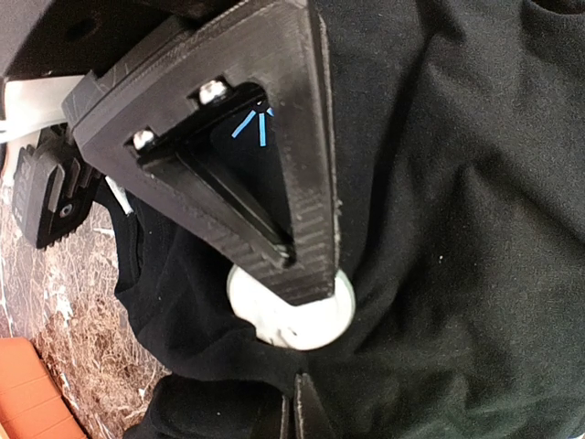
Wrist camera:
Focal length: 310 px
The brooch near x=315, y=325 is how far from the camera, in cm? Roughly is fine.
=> 10
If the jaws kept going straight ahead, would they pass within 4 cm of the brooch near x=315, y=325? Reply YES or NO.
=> YES
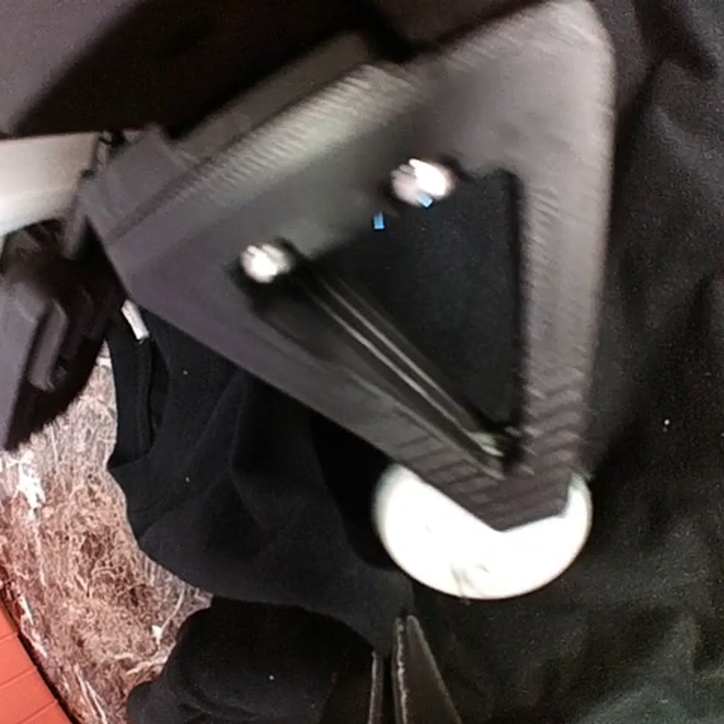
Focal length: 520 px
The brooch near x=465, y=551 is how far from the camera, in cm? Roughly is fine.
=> 10
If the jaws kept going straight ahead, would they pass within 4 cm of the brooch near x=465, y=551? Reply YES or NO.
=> YES
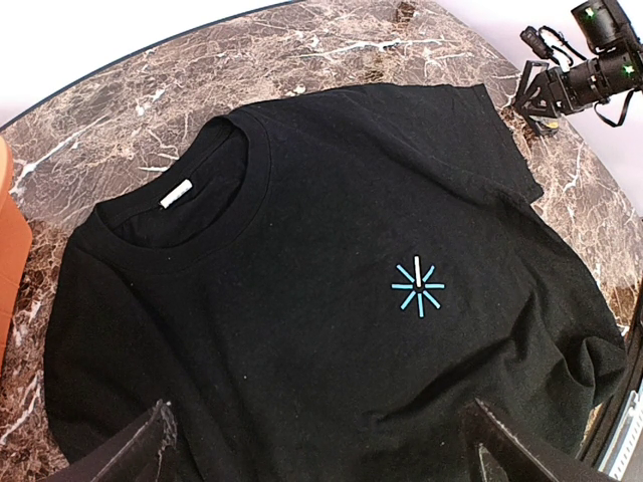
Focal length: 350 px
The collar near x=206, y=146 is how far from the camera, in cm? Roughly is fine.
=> 30
